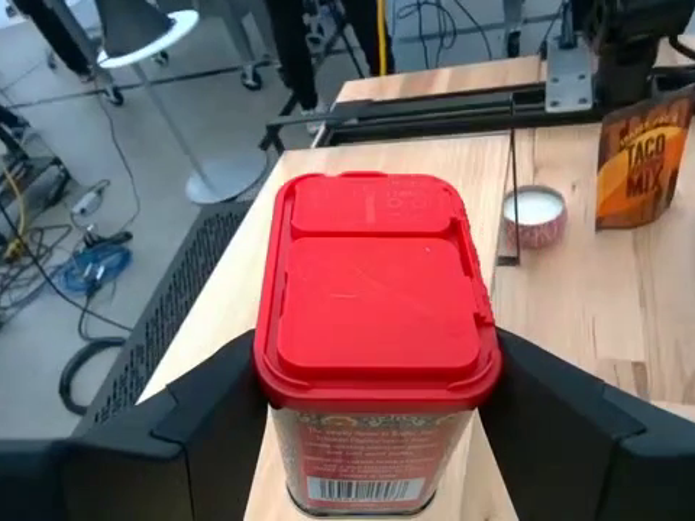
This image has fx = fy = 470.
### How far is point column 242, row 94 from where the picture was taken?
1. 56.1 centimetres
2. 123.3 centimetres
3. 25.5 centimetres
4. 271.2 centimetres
4. 271.2 centimetres

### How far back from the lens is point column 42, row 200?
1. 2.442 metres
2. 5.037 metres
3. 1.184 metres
1. 2.442 metres

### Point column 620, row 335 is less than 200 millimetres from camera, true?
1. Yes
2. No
2. No

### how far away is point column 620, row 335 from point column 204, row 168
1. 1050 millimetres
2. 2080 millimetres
2. 2080 millimetres

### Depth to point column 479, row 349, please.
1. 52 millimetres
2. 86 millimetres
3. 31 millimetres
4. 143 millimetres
2. 86 millimetres

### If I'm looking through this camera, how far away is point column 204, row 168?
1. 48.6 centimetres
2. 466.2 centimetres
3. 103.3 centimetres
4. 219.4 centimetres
4. 219.4 centimetres

